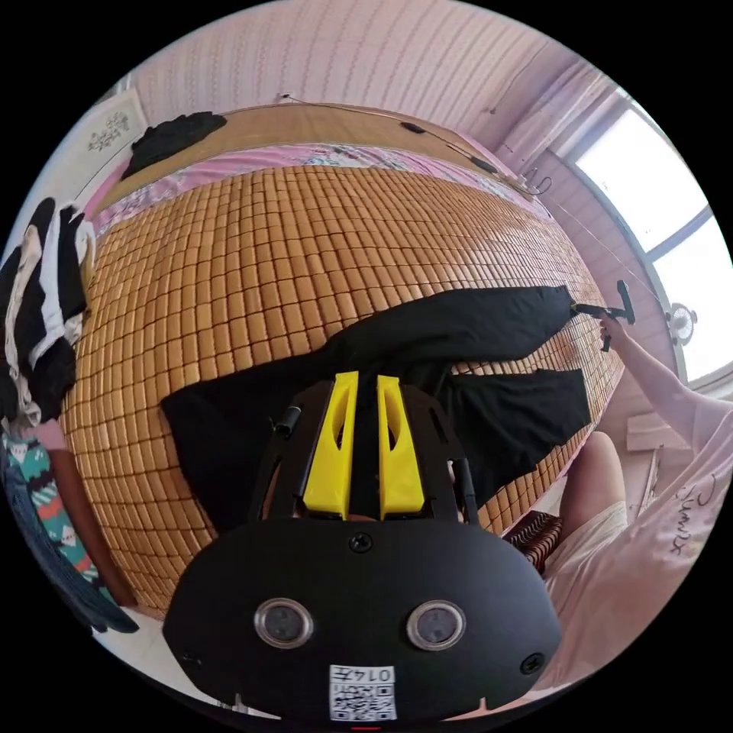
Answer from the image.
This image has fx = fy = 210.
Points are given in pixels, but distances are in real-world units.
The Euclidean distance from the spot at pixel column 449, row 298 to the spot at pixel column 386, row 243 measures 0.165 m.
As far as I can tell, the spot at pixel column 386, row 243 is 0.383 m from the camera.
Between the spot at pixel column 459, row 260 and the spot at pixel column 236, row 201, the distance is 0.517 m.
Looking through the camera, the spot at pixel column 449, row 298 is about 0.379 m away.
The straight-line distance between the spot at pixel column 348, row 350 and the spot at pixel column 480, row 461 is 0.273 m.
The estimated depth of the spot at pixel column 480, row 461 from the camera is 0.307 m.
The distance from the camera to the spot at pixel column 348, row 350 is 0.287 m.
